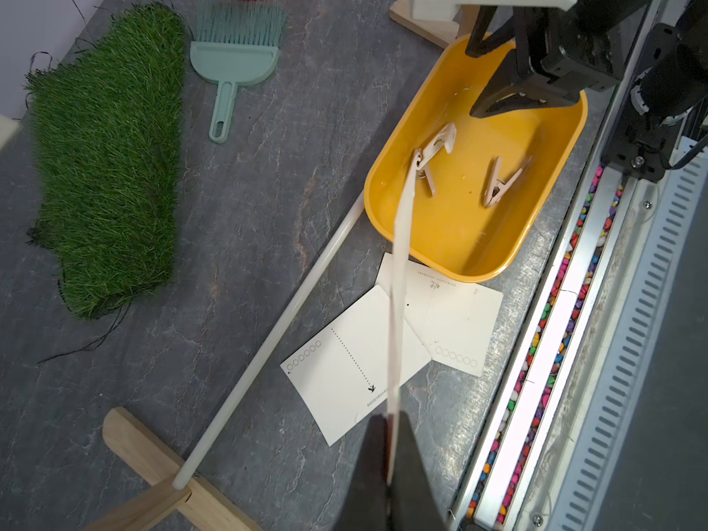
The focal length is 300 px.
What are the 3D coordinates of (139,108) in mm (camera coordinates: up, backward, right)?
(172, -372, -248)

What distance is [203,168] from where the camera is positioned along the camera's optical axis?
15.93 inches

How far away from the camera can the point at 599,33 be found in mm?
164

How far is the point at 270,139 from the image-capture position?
1.306 ft

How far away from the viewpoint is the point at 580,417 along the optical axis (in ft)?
0.98

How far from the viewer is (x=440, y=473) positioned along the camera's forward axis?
0.31 meters

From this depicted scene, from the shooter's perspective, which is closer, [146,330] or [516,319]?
[516,319]

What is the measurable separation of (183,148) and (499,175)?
0.41 meters

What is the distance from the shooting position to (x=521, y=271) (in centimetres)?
32.8

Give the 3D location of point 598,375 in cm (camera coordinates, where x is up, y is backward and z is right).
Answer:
(-11.2, -30.2, 26.7)

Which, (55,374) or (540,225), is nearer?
(540,225)

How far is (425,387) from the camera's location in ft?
1.07

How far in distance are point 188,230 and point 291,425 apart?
25.4 cm

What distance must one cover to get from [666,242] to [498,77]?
0.983 feet

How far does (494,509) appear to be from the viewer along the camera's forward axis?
0.987ft

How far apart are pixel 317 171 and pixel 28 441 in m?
0.44

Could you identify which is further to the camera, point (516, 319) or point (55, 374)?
point (55, 374)

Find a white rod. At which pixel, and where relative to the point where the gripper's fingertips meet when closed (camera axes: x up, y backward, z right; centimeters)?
(281,328), offset (-1.6, -24.4, -8.8)
